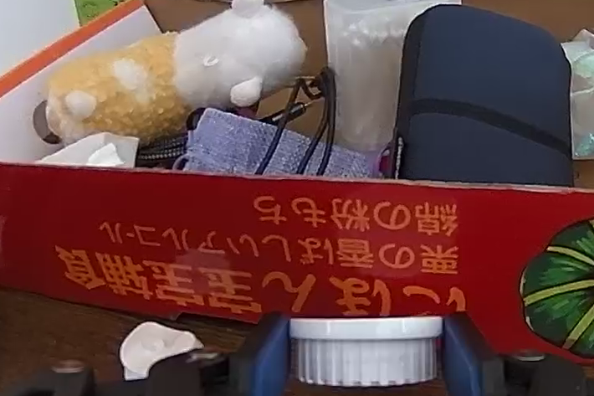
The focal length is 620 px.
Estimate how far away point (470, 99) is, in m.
0.23
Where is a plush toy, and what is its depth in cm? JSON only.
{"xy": [181, 79], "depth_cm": 30.1}
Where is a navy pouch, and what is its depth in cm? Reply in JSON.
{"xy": [483, 104], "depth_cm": 22.5}
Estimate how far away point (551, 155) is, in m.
0.23
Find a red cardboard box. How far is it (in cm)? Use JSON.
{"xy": [282, 246], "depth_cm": 18.8}
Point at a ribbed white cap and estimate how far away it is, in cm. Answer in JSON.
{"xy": [366, 351], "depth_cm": 12.5}
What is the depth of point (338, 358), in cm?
12.5
